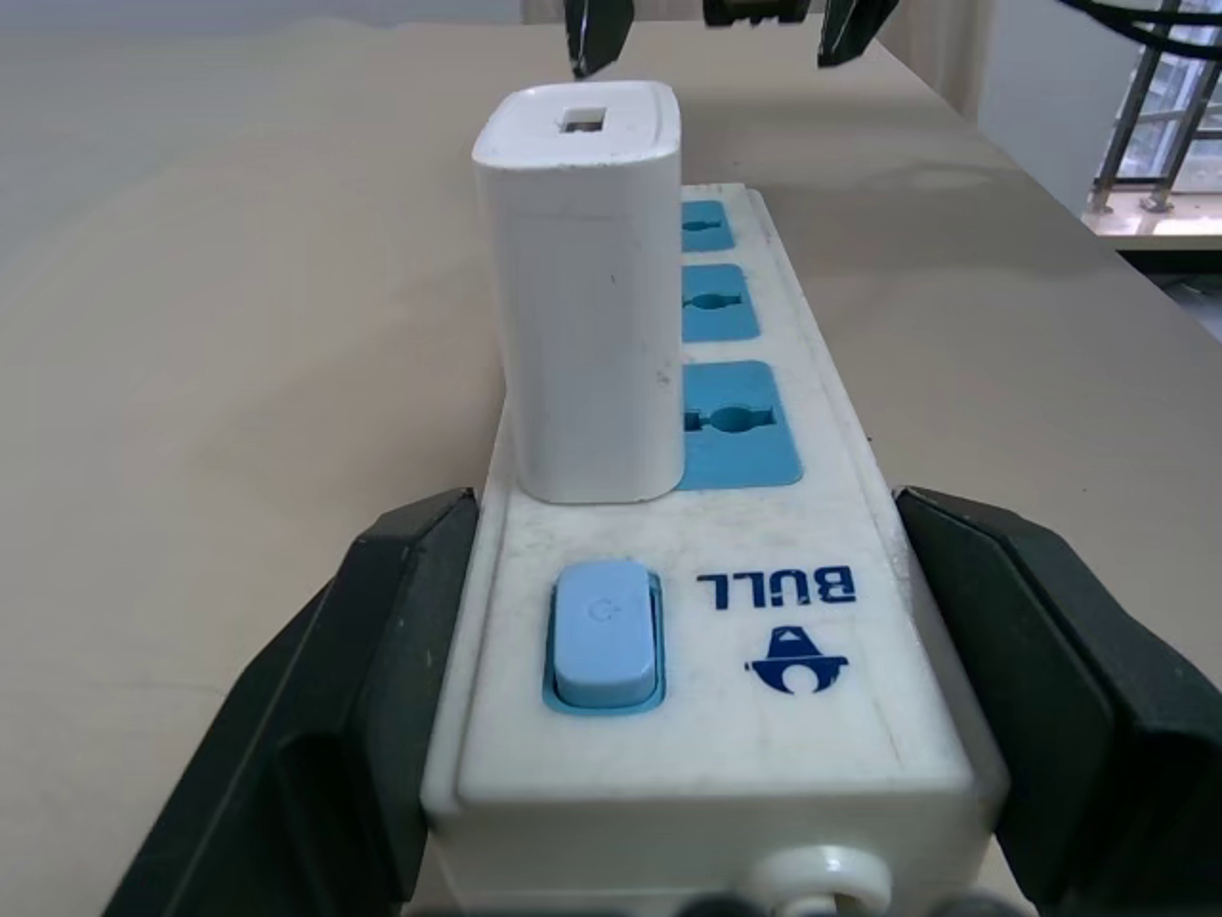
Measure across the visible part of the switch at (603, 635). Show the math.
Physical size ≈ 1.0 cm
Edges: (552, 635), (653, 635)
Size in pixels = 653 - 552 = 101 px
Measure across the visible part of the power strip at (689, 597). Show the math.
Physical size ≈ 5.8 cm
Edges: (444, 700), (895, 512)
Size in pixels = √((895 - 444)² + (700 - 512)²) = 489 px
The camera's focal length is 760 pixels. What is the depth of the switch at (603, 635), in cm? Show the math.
Depth = focal length × physical size / size in pixels = 760 × 1.0 / 101 = 7.5 cm
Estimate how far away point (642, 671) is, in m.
0.074
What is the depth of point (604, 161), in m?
0.079
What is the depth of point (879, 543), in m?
0.091
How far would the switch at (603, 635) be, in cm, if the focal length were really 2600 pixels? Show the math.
Depth = focal length × physical size / size in pixels = 2600 × 1.0 / 101 = 25.7 cm
